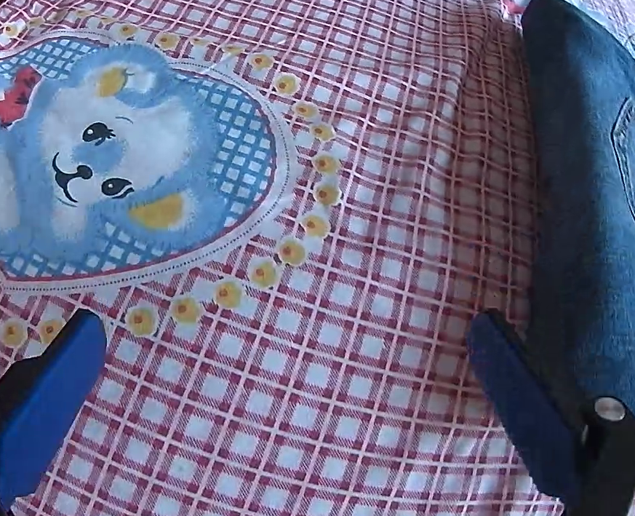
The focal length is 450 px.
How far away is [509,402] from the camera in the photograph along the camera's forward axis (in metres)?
0.092

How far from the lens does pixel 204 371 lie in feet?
0.430

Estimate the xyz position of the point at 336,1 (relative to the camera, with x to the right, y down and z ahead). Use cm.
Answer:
(1.2, -13.6, 21.2)

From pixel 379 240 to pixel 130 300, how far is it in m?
0.088

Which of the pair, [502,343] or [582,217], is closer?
[502,343]

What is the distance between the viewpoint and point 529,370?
0.279 ft

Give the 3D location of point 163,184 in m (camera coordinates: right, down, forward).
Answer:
(-0.055, -0.025, 0.151)

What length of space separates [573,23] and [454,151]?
4.28 inches

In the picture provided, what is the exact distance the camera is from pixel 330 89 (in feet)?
0.606

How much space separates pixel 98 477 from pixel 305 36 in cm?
20.2

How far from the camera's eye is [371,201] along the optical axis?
0.547 ft

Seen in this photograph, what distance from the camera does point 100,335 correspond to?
10.0 cm

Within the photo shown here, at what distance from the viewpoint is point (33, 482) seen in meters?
0.066

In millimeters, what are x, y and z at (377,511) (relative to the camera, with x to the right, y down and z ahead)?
(20, 81, 126)

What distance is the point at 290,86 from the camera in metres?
0.181

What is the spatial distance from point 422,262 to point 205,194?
0.082m

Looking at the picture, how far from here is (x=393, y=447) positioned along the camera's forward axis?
0.135 metres

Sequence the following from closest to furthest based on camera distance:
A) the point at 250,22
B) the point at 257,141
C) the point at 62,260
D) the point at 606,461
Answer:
the point at 606,461 < the point at 62,260 < the point at 257,141 < the point at 250,22

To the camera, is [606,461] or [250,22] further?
[250,22]

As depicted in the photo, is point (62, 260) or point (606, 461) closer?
point (606, 461)

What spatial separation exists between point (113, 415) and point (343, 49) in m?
0.182

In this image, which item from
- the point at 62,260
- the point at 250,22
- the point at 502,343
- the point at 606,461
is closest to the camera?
the point at 606,461

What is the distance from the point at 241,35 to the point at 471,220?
0.133 metres
